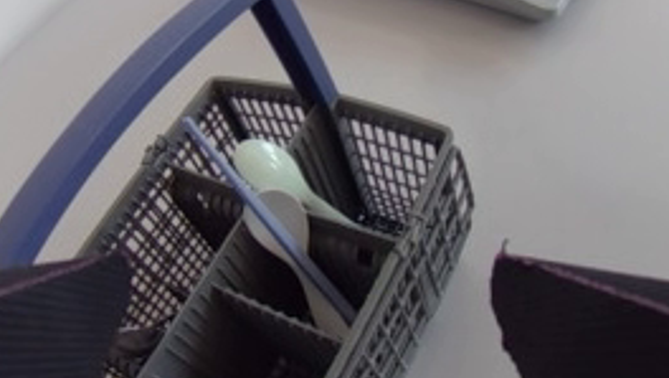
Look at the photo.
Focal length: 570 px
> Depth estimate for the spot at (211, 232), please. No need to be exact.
32 centimetres
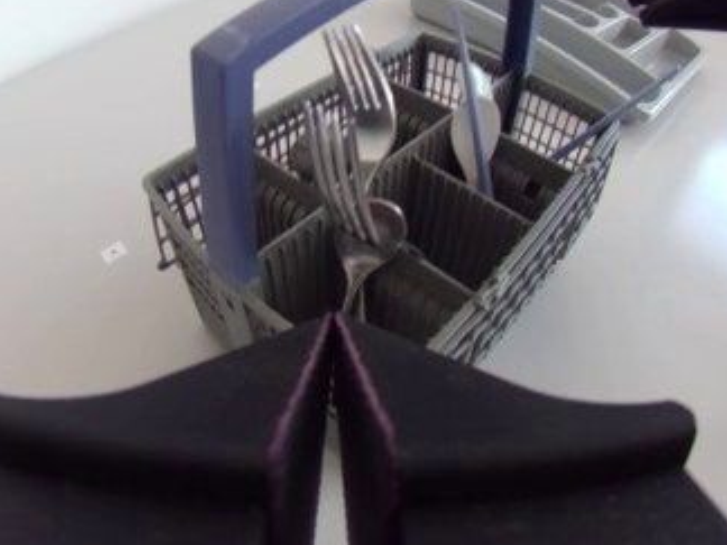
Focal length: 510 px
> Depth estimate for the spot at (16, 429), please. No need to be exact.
4 centimetres
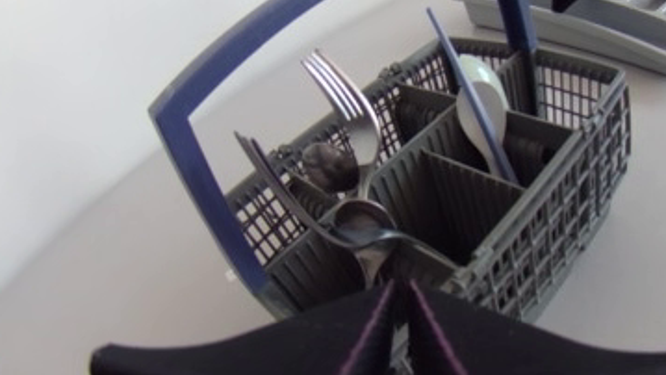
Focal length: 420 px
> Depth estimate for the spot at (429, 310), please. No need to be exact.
8 centimetres
